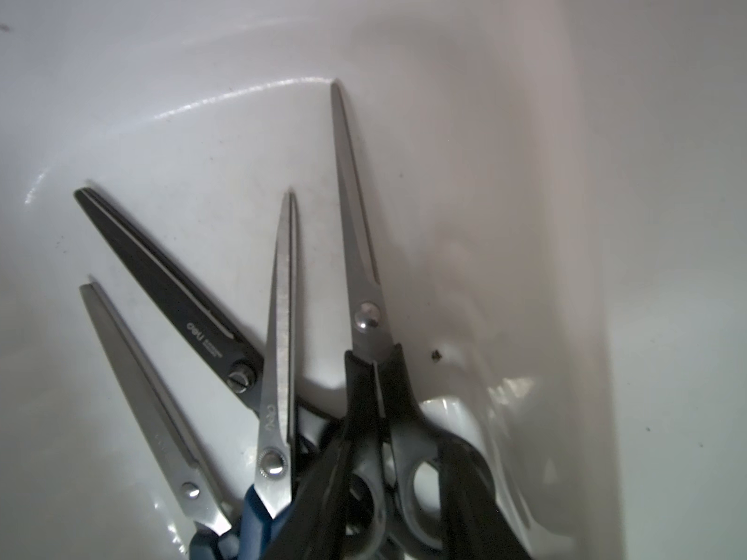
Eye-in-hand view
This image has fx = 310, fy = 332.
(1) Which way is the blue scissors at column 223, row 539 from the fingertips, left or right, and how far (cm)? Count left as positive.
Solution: 6.1
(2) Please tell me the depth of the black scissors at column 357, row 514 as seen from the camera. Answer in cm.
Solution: 9.7
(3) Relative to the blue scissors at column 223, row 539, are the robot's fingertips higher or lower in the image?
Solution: higher
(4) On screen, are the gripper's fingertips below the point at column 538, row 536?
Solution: no
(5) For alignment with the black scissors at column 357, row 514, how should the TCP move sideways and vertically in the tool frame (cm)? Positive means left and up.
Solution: [1.0, -1.7]
